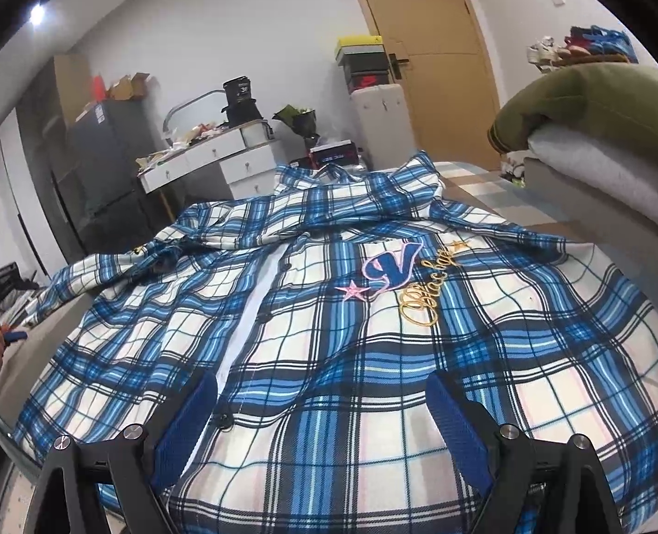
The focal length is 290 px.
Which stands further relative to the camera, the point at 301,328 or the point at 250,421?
the point at 301,328

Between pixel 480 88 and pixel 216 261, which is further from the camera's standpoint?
pixel 480 88

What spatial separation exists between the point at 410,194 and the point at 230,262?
239 mm

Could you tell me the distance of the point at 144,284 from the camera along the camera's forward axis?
0.365 m

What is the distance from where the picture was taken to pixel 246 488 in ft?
0.315

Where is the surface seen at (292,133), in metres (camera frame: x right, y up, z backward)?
(-0.250, 0.940, -1.834)

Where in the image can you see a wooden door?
[430,42]

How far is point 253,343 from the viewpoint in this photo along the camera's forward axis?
0.642ft

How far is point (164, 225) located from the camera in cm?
181.9

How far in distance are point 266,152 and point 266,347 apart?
5.223 feet

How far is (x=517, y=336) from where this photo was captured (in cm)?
13.6

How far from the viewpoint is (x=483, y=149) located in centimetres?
191.3

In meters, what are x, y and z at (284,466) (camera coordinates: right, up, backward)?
(-0.020, -0.090, -0.105)

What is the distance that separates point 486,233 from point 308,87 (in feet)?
6.461

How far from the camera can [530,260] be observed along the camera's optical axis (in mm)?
196

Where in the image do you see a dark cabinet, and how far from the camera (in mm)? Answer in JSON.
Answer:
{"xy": [101, 157], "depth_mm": 1421}

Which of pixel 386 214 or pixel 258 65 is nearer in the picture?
pixel 386 214

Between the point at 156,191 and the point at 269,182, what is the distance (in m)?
0.881

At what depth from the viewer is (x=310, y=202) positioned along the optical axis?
1.301 ft
